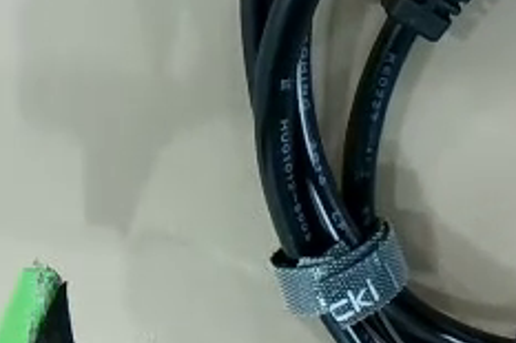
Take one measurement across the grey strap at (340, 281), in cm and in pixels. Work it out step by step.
Actual size ~ 2.4 cm
Edge pixels: (285, 300), (403, 260)
Size in pixels = sqrt((403 - 285)**2 + (300 - 260)**2) = 125 px
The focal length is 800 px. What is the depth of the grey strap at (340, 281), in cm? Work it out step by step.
Depth = focal length * actual size / size in pixels = 800 * 2.4 / 125 = 15.4 cm
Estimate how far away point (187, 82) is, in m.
0.16
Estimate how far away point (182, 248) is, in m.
0.17
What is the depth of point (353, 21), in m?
0.15
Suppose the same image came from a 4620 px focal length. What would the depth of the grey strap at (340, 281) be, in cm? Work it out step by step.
Depth = focal length * actual size / size in pixels = 4620 * 2.4 / 125 = 88.7 cm
